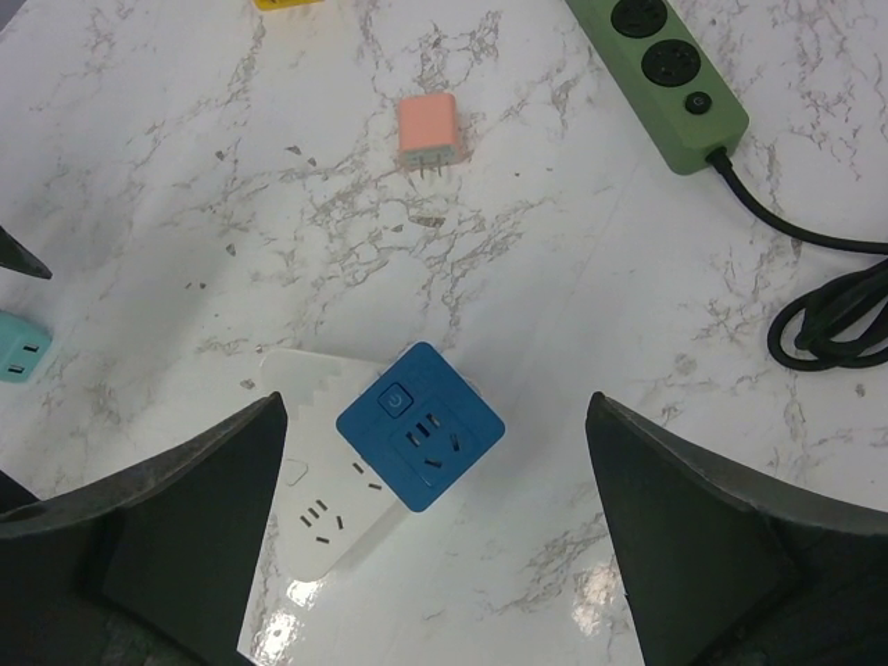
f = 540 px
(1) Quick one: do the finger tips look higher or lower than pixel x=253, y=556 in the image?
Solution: Higher.
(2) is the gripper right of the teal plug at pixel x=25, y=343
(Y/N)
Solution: Y.
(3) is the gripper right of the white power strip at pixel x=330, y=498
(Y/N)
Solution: Y.
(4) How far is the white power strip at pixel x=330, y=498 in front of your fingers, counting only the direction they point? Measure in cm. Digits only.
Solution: 4.8
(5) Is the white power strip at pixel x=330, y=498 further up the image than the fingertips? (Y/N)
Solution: N.
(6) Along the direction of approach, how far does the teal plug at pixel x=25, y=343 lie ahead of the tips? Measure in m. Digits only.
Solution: 0.169
